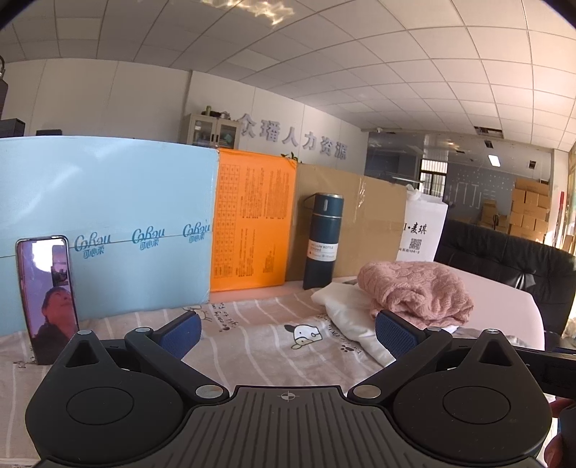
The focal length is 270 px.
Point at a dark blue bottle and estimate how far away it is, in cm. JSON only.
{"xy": [323, 240], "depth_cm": 57.4}
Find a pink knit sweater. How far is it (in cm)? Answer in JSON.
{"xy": [418, 292], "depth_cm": 37.7}
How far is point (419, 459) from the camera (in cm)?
3.5
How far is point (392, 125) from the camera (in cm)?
517.7
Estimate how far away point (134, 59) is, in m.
2.649
